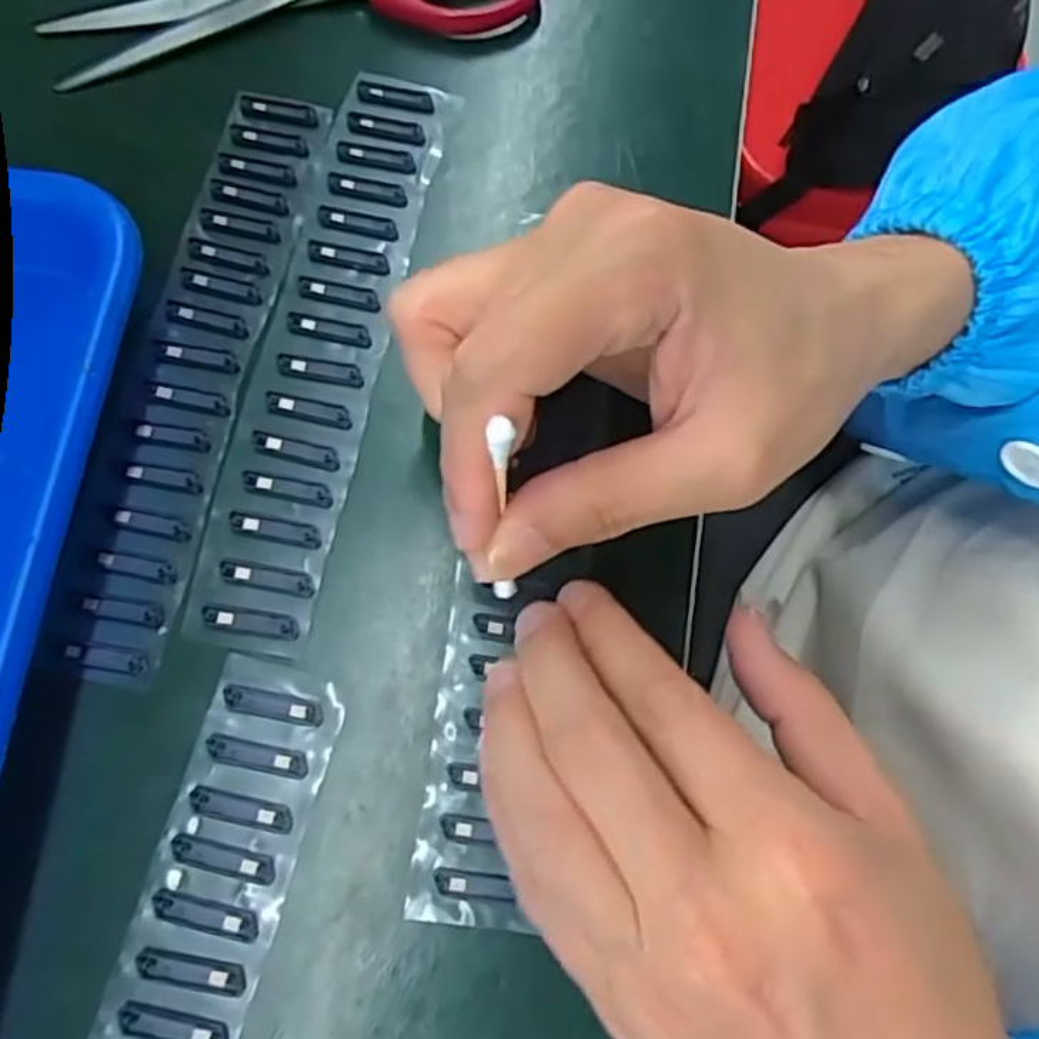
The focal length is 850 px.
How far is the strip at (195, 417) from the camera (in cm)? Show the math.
Edges: (274, 98), (90, 679)
Physical span ≈ 18.9 cm
Span in the image = √((274 - 90)² + (679 - 98)²) = 609 px
Distance = focal length × physical span / span in the image = 850 × 18.9 / 609 = 26.4 cm
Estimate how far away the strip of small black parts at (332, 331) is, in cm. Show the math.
Edges: (401, 84), (234, 650)
Physical span ≈ 18.5 cm
Span in the image = √((401 - 234)² + (650 - 84)²) = 590 px
Distance = focal length × physical span / span in the image = 850 × 18.5 / 590 = 26.7 cm
